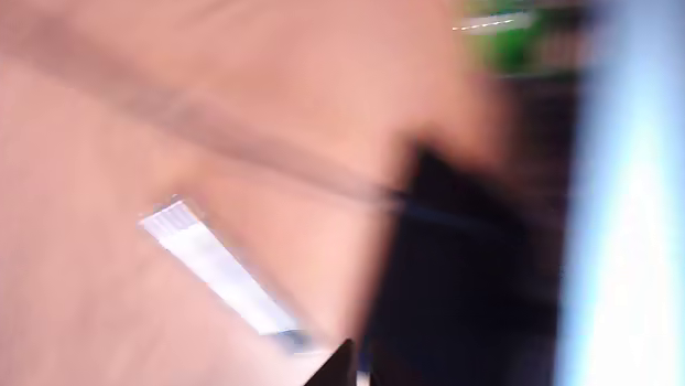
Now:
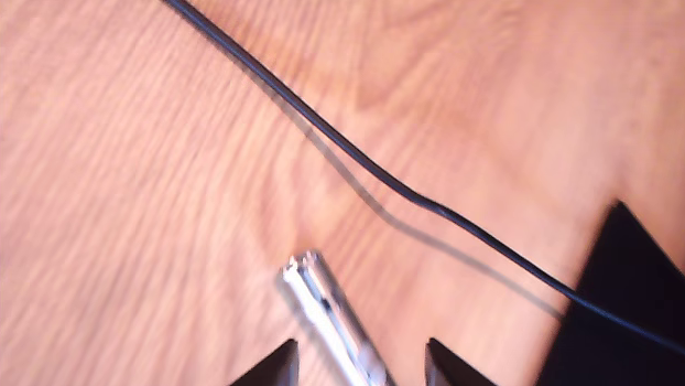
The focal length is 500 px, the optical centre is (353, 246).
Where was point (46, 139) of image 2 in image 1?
out of view
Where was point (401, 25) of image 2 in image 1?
[185, 20]
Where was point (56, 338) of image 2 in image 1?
out of view
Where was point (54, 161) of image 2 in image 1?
out of view
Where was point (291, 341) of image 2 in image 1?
on the gripper
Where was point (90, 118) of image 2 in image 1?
out of view
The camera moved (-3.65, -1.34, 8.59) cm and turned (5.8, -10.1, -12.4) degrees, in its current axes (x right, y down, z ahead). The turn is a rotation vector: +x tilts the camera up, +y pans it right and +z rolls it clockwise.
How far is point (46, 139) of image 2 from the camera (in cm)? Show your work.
In image 1: out of view, so can't triangulate
Depth by eye ~ 14.4 cm
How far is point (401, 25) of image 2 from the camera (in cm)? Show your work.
In image 1: (185, 20)
Lens distortion: small
With the camera's turn undone = (185, 20) rotated by (-5.8, 10.1, 12.4) degrees = (325, 65)
Disparity in x = 325 - 401 = -76 px
Pixels from centre = 325 - 353 = -28 px
Depth = (focal length * move right - pixels from centre * move ahead) / disparity = (500 * (-3.65) - (-28) * 8.59) / (-76) = (-1825 - (-240.52)) / (-76) = -1584.48 / (-76) = 20.8 cm
